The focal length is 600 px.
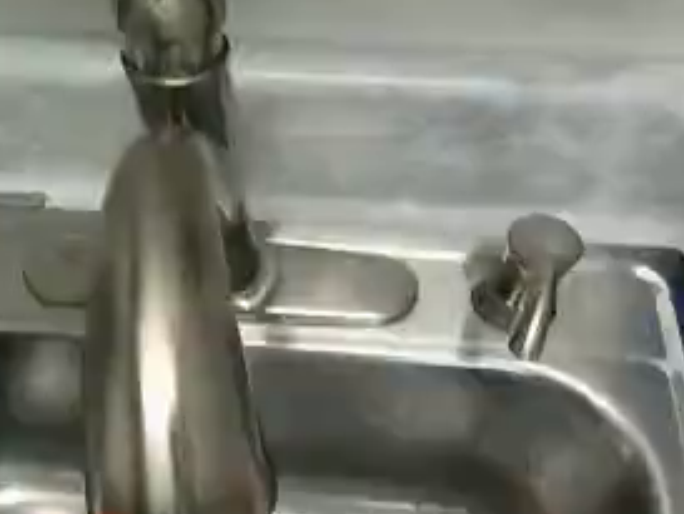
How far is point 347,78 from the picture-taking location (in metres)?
0.402

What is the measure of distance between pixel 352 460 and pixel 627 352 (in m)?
0.213

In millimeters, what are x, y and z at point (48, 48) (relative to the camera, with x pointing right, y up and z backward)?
(-184, 126, -401)

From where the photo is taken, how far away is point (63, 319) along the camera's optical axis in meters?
0.387

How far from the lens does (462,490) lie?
18.75 inches

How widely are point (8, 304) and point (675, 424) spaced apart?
1.414 ft

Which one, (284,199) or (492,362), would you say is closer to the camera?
(492,362)

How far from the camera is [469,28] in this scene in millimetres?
402

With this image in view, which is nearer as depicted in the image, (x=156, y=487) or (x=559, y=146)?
(x=156, y=487)

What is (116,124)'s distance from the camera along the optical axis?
42.1 cm

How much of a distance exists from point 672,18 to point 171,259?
352mm

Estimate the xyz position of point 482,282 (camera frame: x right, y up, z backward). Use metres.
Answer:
(0.093, -0.019, -0.422)

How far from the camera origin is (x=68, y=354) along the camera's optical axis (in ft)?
1.289

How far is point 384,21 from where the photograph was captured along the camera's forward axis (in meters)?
0.399

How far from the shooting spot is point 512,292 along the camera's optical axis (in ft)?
1.315

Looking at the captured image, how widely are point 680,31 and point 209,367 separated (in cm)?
37.0
